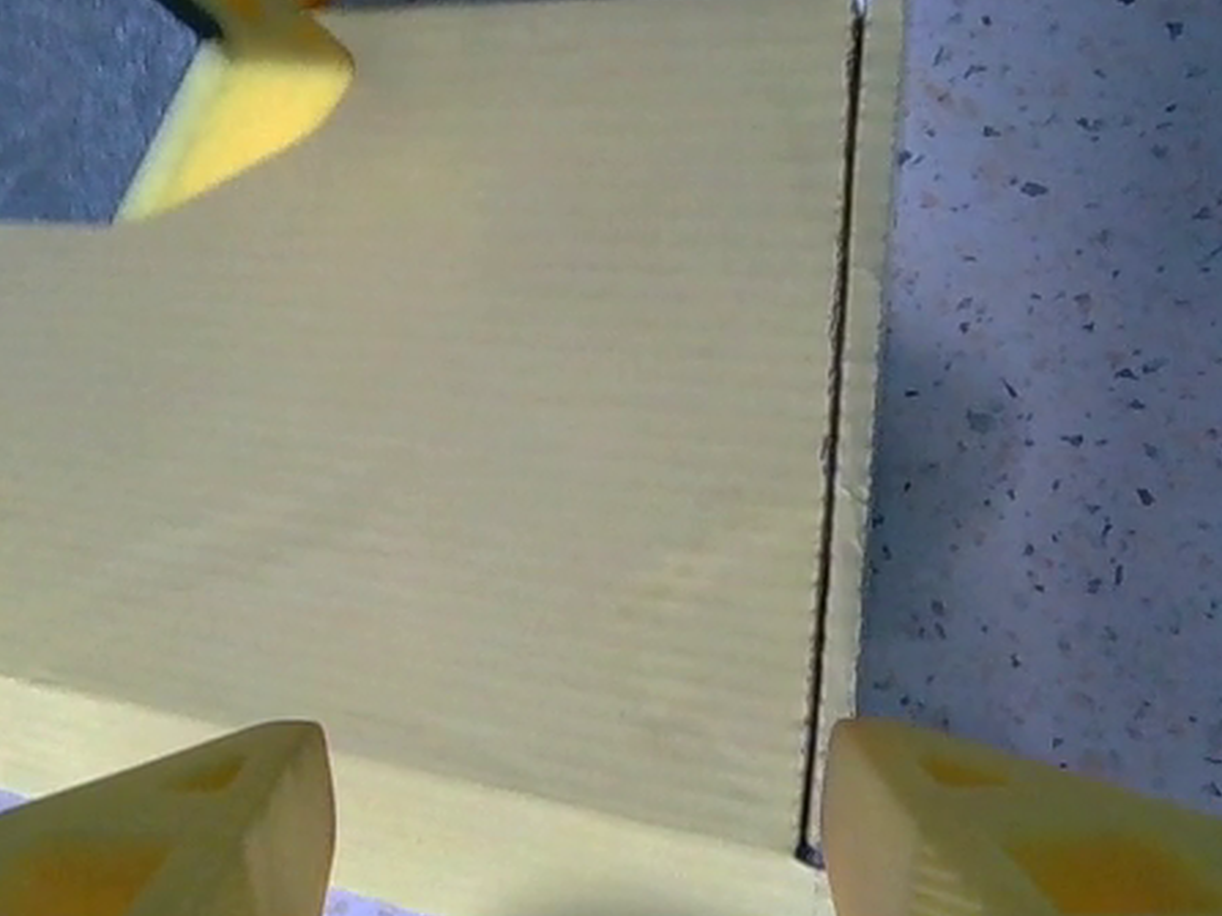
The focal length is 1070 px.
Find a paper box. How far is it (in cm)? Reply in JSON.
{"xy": [392, 452], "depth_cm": 18.5}
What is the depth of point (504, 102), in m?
0.174
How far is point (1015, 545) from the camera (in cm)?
17.9
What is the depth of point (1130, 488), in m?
0.172
